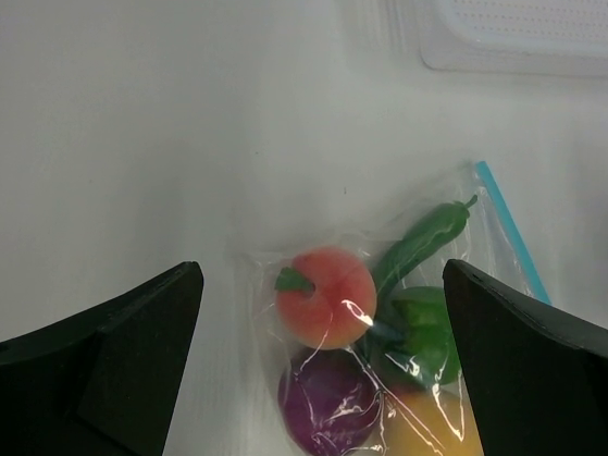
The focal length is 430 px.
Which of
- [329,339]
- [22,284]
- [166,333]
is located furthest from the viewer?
[22,284]

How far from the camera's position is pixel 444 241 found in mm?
364

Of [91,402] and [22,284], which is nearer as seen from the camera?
[91,402]

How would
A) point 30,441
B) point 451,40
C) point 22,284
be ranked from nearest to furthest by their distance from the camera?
point 30,441
point 22,284
point 451,40

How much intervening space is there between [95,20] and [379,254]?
12.68 inches

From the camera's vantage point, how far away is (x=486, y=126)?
0.42 metres

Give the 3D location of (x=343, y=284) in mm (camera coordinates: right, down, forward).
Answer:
(28, 39, 298)

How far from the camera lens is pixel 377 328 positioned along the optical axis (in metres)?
0.32

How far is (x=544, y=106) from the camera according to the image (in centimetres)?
43.9

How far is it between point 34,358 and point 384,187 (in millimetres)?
346

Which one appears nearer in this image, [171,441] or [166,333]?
[166,333]

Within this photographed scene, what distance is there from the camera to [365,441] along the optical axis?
0.986ft

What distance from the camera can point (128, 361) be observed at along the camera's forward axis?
0.10 m

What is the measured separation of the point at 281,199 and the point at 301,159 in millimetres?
42

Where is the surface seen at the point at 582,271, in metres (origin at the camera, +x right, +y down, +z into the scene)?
(0.279, 0.044, 0.414)

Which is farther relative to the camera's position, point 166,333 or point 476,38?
point 476,38

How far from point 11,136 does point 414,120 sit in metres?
0.35

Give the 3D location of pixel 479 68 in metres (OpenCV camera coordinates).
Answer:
(0.179, -0.163, 0.421)

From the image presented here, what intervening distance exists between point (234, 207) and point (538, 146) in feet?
1.04

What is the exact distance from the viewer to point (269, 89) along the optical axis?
0.39 metres

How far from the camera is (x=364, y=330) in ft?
1.02

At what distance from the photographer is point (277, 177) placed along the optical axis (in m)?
0.37

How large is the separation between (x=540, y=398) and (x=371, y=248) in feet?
0.97
